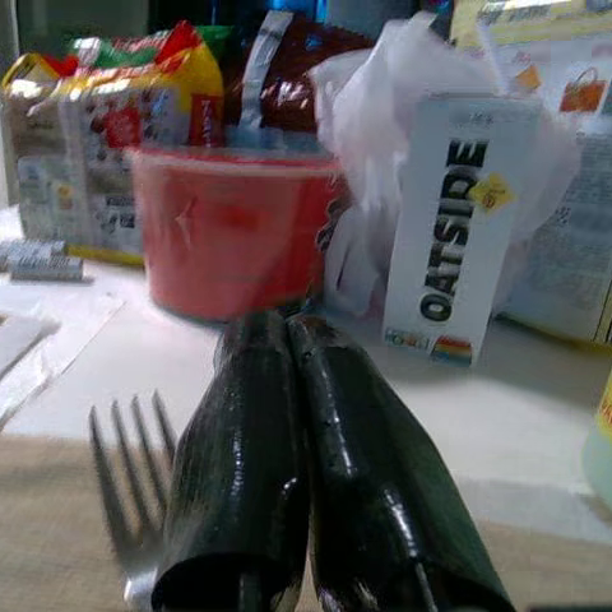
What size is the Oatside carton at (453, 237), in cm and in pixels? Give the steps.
Physical span ≈ 11.5 cm
Edge pixels: (429, 355), (482, 98)
Span in the image = √((482 - 429)² + (355 - 98)²) = 262 px
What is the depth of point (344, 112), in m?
0.23
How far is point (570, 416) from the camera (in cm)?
20.2
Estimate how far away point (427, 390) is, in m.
0.22
